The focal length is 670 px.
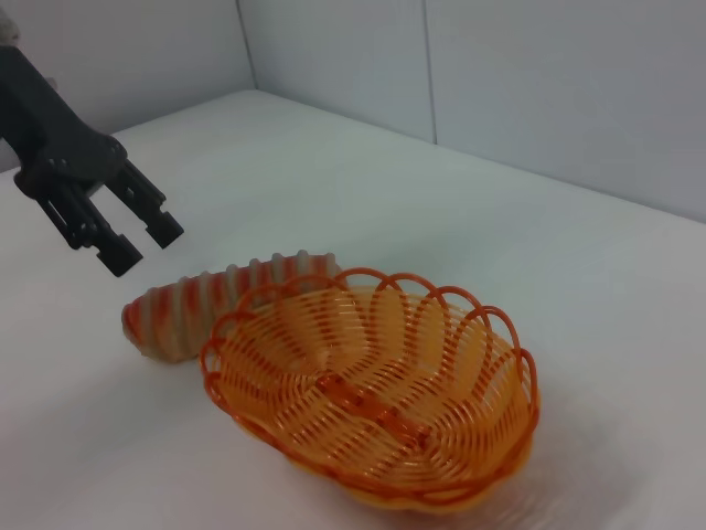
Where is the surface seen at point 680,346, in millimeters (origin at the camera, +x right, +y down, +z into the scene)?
(179, 44, 377)

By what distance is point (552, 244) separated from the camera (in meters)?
0.488

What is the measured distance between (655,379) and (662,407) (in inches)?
0.84

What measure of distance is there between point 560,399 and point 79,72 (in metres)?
0.744

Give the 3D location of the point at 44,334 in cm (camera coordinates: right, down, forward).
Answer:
(-22.9, 4.9, 49.0)

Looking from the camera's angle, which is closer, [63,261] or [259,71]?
[63,261]

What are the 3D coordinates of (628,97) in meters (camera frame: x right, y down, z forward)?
(0.192, -0.121, 0.484)

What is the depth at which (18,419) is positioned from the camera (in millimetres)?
412

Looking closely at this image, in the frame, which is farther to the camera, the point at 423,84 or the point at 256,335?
the point at 423,84

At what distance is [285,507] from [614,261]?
0.276 m

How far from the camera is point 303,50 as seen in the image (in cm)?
82.9

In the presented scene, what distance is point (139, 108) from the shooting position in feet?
2.980

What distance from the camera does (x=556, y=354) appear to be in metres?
0.386

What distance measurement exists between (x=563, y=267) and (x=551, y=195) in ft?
0.362

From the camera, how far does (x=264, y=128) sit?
2.693ft

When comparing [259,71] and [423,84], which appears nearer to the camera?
[423,84]

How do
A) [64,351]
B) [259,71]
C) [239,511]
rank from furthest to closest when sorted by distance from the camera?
[259,71], [64,351], [239,511]

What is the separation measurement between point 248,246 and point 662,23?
34.4cm

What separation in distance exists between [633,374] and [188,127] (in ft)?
2.197

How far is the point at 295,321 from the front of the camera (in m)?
0.404

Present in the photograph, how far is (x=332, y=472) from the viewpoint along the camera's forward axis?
0.281m

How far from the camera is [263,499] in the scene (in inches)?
12.99

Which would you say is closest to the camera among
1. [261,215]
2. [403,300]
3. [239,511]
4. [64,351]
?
[239,511]
